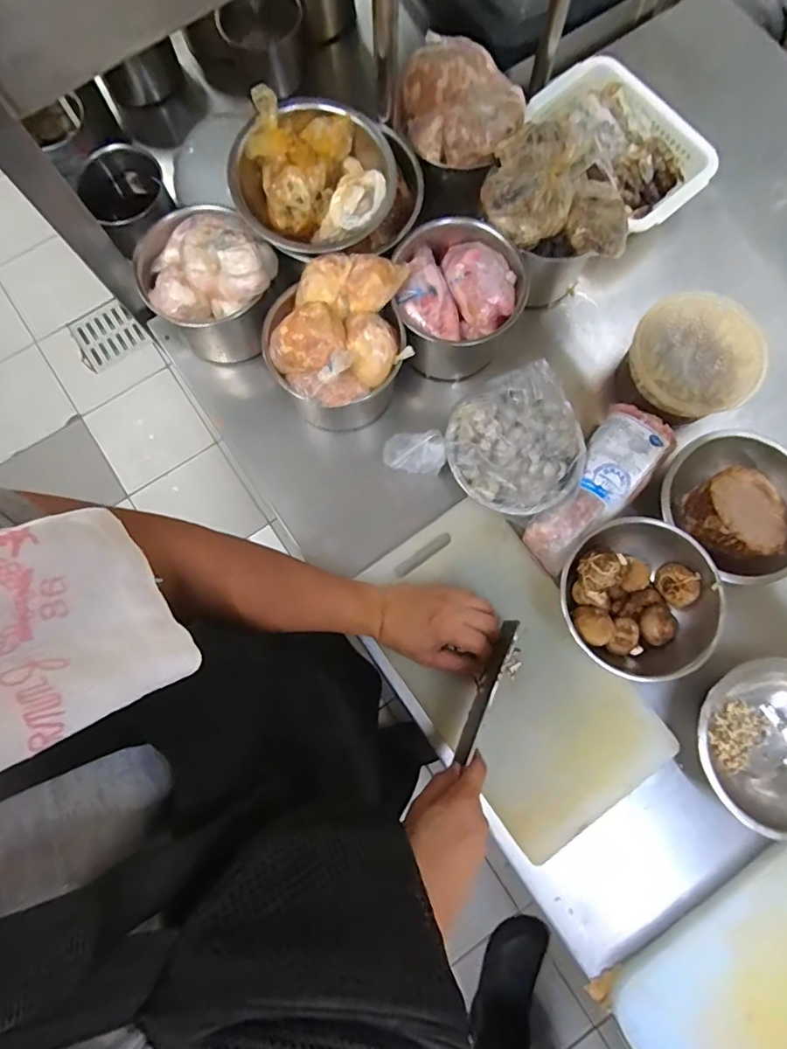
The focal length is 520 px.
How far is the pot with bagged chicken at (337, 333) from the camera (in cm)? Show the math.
Opposite edges: (337, 254), (337, 433)
Real span: about 20.5 cm
Span in pixels = 433 - 254 = 179 px
Depth = focal length * real span / span in pixels = 520 * 20.5 / 179 = 59.6 cm
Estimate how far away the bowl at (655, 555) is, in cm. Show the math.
Opposite edges: (642, 517), (642, 682)
Real span: about 18.6 cm
Span in pixels = 682 - 517 = 165 px
Depth = focal length * real span / span in pixels = 520 * 18.6 / 165 = 58.6 cm
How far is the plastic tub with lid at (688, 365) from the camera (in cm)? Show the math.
Opposite edges: (625, 358), (768, 358)
Real span: about 17.3 cm
Span in pixels = 768 - 625 = 143 px
Depth = focal length * real span / span in pixels = 520 * 17.3 / 143 = 62.9 cm
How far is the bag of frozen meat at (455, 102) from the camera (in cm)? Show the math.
Opposite edges: (460, 36), (460, 170)
Real span: about 16.0 cm
Span in pixels = 170 - 36 = 134 px
Depth = focal length * real span / span in pixels = 520 * 16.0 / 134 = 62.1 cm
